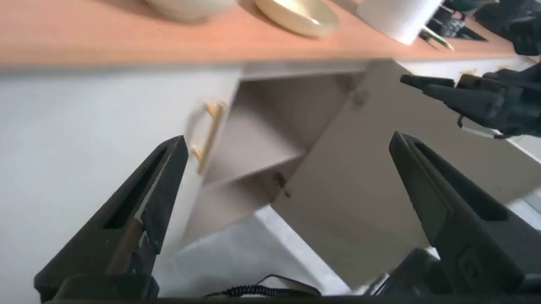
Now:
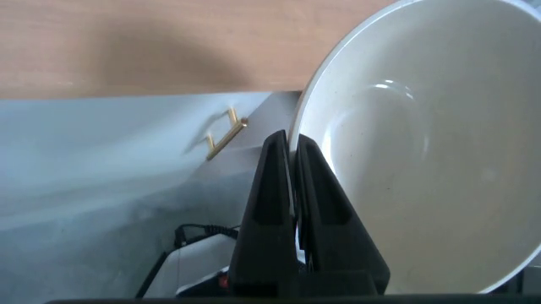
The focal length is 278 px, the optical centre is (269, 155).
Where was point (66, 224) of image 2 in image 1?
out of view
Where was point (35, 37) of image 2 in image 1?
[38, 24]
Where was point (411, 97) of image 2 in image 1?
out of view
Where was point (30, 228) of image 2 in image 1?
out of view
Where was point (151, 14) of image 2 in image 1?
[130, 16]
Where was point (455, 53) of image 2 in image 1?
out of view
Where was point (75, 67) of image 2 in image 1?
[74, 42]
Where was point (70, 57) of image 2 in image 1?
[69, 36]
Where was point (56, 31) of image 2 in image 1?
[54, 22]
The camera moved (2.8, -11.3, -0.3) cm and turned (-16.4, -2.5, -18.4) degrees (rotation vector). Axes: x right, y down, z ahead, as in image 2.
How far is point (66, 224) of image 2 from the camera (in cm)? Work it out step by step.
In image 1: out of view, so can't triangulate
Depth: about 74.8 cm
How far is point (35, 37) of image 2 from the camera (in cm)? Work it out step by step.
In image 1: (38, 24)
Lens distortion: small
With the camera's turn undone = (38, 24) rotated by (16.4, 2.5, 18.4) degrees = (81, -170)
Disparity in y = -170 - 37 = -207 px
Pixels from centre = -170 - 155 = -325 px
Depth = (focal length * move down - pixels from centre * move ahead) / disparity = (278 * (-11.3) - (-325) * (-0.3)) / (-207) = (-3141.4 - 97.5) / (-207) = -3238.9 / (-207) = 15.6 cm
